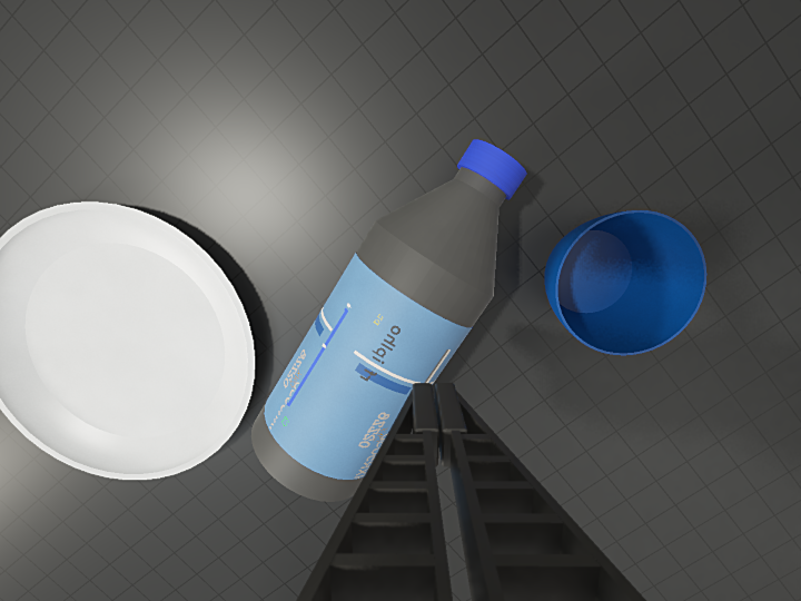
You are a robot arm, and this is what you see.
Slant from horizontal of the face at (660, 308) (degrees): 80
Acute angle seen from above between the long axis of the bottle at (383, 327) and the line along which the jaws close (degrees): 58
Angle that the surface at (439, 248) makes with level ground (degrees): 31
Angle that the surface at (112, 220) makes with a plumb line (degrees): 59
